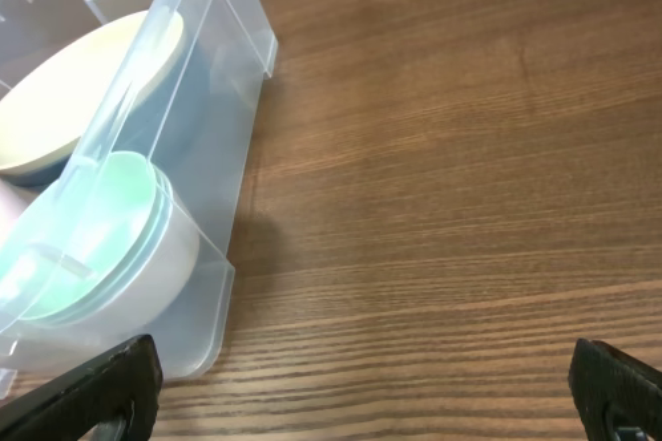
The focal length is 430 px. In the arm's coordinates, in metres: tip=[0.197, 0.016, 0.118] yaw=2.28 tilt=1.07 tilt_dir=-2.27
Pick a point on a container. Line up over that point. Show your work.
Container: at (174, 121)
Where the gripper would land: (458, 436)
Gap right in the image ≈ -0.138 m
Gap up in the image ≈ 0.158 m
Image right, in the arm's axes = (cos(yaw), sin(yaw)) = (cos(2.28), sin(2.28)) = (-0.651, 0.759)
Image up, in the arm's axes = (-sin(yaw), cos(yaw)) = (-0.759, -0.651)
Move = gap right × image right + gap up × image up = -0.138 × (-0.651, 0.759) + 0.158 × (-0.759, -0.651) = (-0.030, -0.208) m
New position = tip + move = (0.197, 0.016) + (-0.030, -0.208) = (0.167, -0.192) m
Length of the move = √((-0.030)² + (-0.208)²) = 0.210 m
Already lined up (within 0.02 m)? 0.210 ≥ 0.02, so no
